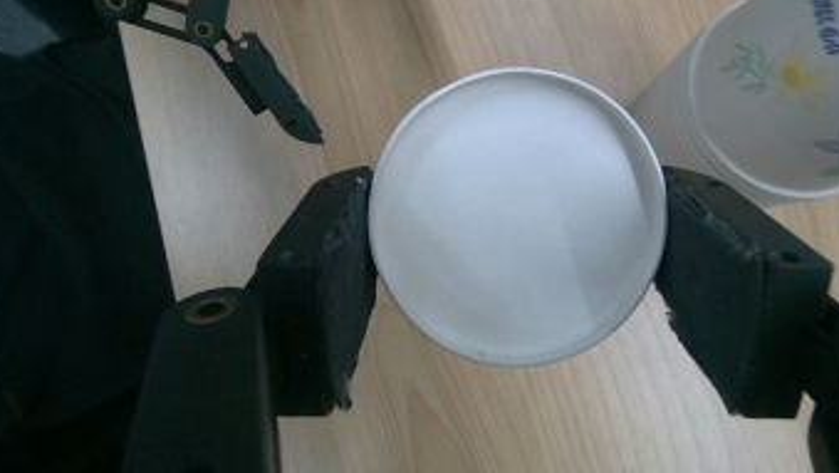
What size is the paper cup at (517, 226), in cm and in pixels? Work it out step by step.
Physical size ≈ 5.0 cm
Endpoints: (517, 70), (517, 365)
Apparent size = 365 − 70 = 295 px
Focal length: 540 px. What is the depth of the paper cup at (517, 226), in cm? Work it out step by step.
Depth = focal length × physical size / apparent size = 540 × 5.0 / 295 = 9.2 cm
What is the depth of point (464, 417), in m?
0.256
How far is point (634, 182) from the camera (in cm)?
9.3
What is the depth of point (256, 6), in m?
0.296
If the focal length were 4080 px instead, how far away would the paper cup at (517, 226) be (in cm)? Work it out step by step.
Depth = focal length × physical size / apparent size = 4080 × 5.0 / 295 = 69.2 cm
